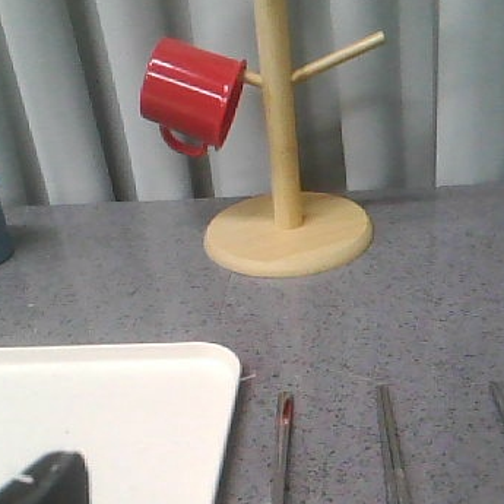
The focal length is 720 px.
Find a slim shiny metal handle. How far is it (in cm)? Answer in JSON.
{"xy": [285, 399], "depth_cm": 44.9}
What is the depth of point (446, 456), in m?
0.399
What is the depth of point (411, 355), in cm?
48.0
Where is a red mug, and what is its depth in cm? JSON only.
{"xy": [192, 91], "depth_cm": 55.2}
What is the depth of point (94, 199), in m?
0.748
